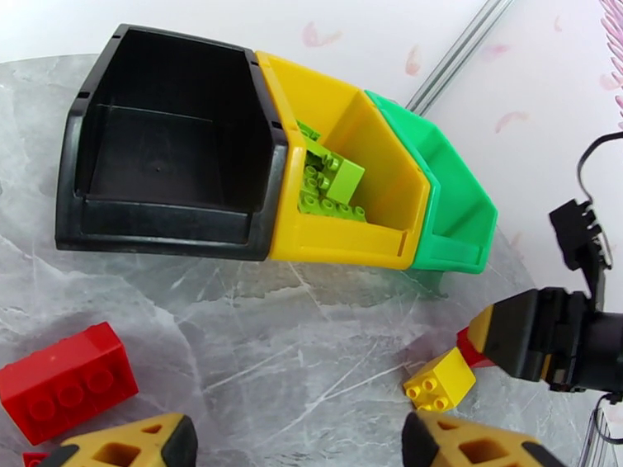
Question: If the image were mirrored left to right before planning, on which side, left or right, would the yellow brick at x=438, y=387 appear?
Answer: left

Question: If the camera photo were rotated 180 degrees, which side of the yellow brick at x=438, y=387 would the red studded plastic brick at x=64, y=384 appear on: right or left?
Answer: right

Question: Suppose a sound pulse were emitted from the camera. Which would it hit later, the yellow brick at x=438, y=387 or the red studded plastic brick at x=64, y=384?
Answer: the yellow brick

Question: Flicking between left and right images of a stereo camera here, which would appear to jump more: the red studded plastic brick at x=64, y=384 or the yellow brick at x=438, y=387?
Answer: the red studded plastic brick

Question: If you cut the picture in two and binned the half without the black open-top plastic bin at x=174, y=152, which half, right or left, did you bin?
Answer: right

